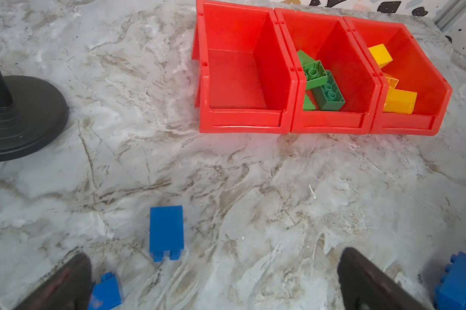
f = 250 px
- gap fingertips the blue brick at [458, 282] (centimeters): 33
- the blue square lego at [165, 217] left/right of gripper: left
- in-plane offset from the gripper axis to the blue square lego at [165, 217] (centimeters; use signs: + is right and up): -5, -10
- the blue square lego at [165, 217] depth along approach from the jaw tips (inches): 5
